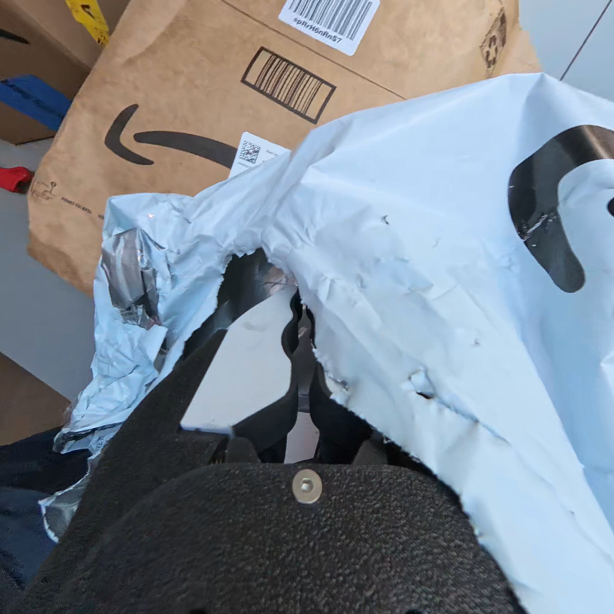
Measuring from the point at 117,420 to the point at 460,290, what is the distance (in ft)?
0.853

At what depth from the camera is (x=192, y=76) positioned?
23.3cm

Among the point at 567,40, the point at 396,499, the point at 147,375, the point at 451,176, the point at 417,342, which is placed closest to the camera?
the point at 396,499

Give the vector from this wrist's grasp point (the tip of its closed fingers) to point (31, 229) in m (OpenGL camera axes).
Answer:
(-0.268, 0.066, -0.107)

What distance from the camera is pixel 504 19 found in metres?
0.233

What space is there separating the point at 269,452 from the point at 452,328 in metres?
0.277

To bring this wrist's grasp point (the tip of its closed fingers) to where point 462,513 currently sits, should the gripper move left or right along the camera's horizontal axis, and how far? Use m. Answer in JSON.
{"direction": "right", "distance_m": 0.029}

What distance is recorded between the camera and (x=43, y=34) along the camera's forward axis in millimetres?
224

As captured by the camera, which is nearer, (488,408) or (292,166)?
(488,408)

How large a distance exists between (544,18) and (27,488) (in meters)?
0.792

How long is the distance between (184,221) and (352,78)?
195mm

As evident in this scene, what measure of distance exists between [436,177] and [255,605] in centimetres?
16.2

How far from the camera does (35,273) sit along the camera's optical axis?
0.364 metres

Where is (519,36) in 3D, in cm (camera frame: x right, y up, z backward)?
(20.7, 26.4, -25.1)

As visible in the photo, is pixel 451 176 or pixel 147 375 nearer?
pixel 451 176

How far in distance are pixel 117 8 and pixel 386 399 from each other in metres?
0.503

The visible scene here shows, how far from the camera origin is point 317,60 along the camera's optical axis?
230 mm

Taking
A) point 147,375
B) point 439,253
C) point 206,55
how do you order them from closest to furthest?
point 439,253 → point 147,375 → point 206,55

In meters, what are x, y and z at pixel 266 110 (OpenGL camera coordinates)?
(-0.037, 0.178, -0.233)

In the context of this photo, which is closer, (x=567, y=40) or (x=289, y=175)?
(x=289, y=175)

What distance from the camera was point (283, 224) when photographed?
110mm

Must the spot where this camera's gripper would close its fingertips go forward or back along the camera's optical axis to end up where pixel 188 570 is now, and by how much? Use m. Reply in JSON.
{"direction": "back", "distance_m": 0.104}

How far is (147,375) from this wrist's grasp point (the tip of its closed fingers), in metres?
0.154

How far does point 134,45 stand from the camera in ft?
0.759

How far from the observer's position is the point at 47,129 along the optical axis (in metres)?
0.335

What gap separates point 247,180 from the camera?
0.182 meters

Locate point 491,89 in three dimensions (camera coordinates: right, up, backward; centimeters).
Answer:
(10.1, 11.9, -14.1)
